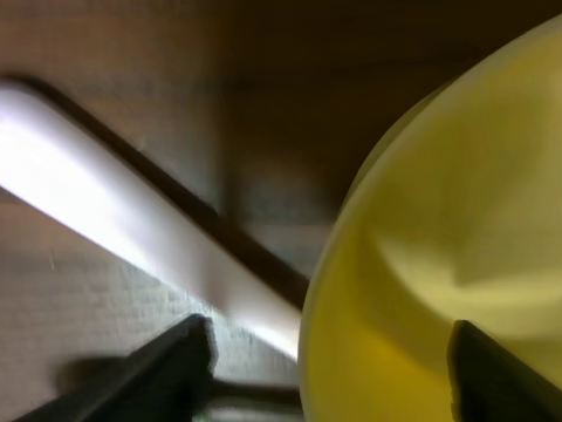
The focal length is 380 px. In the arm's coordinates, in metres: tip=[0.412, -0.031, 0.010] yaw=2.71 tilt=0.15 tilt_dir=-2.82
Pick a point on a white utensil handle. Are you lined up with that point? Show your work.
White utensil handle: at (24, 144)
Where the gripper would land: (325, 349)
Offset right in the image: about -0.071 m
Offset up in the image: about 0.049 m
Image right, in the arm's axes = (cos(yaw), sin(yaw)) = (cos(2.71), sin(2.71)) = (-0.908, 0.418)
Image up, in the arm's axes = (-sin(yaw), cos(yaw)) = (-0.418, -0.908)
Move = offset right * image right + offset up * image up = -0.071 * (-0.908, 0.418) + 0.049 * (-0.418, -0.908) = (0.044, -0.074) m
New position = tip + move = (0.412, -0.031) + (0.044, -0.074) = (0.456, -0.105) m
Length of the move = sqrt(0.044^2 + (-0.074)^2) = 0.086 m
Lined up (within 0.02 m)? 0.086 >= 0.02, so no
